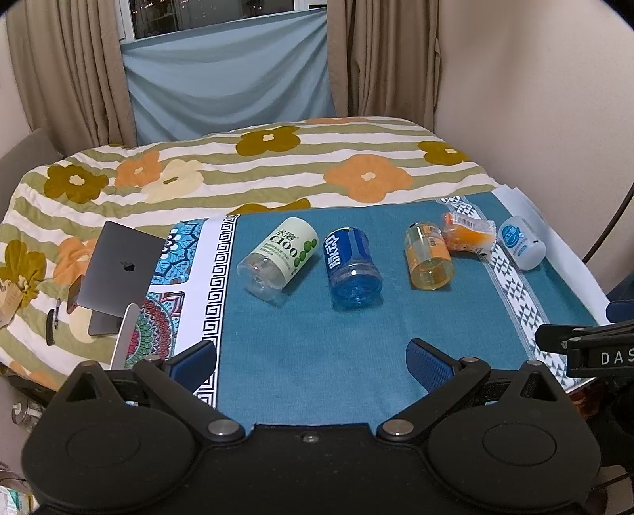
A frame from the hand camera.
farther from lens, the point at (x=121, y=114) or the point at (x=550, y=214) - the point at (x=121, y=114)
lens-to-point at (x=427, y=109) distance - 131 cm
estimated depth of the point at (x=199, y=169) - 100 cm
the point at (x=499, y=271) depth value - 40 cm
estimated depth of the point at (x=460, y=131) - 116 cm
the point at (x=207, y=150) distance from viewpoint - 108 cm
